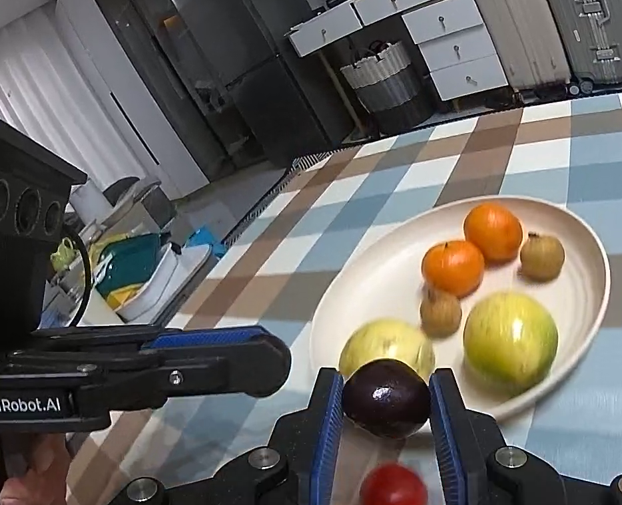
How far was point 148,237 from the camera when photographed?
0.939 metres

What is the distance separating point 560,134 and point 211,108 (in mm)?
2778

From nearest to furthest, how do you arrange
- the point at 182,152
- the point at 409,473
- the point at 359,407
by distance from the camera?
the point at 359,407 → the point at 409,473 → the point at 182,152

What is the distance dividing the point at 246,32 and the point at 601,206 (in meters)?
2.248

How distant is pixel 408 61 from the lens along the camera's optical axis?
1863 mm

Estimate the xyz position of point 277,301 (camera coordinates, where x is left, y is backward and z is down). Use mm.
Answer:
(33, -392, 47)

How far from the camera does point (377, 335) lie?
0.674ft

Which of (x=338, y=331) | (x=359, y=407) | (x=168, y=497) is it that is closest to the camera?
(x=168, y=497)

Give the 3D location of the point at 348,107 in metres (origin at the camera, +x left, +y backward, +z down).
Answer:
(-0.194, -2.253, -0.836)

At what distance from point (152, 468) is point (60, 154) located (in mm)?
3582

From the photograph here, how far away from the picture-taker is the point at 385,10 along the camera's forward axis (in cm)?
163.0

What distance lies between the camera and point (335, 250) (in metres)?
0.412

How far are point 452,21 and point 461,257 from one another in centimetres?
170.2

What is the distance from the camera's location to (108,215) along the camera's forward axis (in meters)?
1.400

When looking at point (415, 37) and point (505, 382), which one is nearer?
point (505, 382)

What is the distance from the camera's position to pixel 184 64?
8.516 ft

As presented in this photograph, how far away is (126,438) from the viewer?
349 mm

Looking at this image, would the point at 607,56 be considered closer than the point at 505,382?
No

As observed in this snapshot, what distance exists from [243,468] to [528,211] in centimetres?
26.3

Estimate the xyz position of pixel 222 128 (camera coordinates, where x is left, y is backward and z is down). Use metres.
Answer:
(0.677, -2.892, -0.914)

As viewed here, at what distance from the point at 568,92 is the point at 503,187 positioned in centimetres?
153.3

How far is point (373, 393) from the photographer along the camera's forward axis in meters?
0.113
